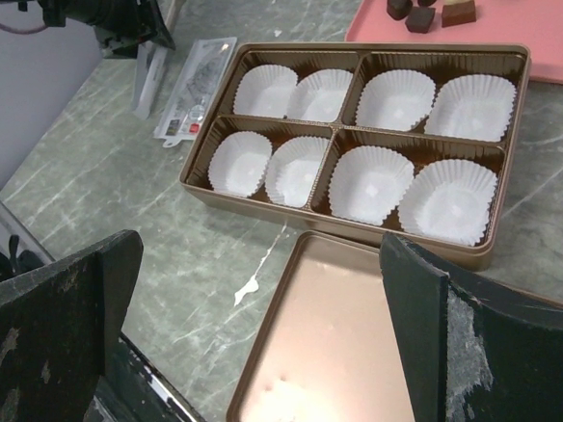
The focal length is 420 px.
50 cm forward along the gripper axis — would that still leave it short of the tray near x=552, y=21? -> No.
Relative to my gripper, is the tray near x=552, y=21 on the left or the right? -> Right.
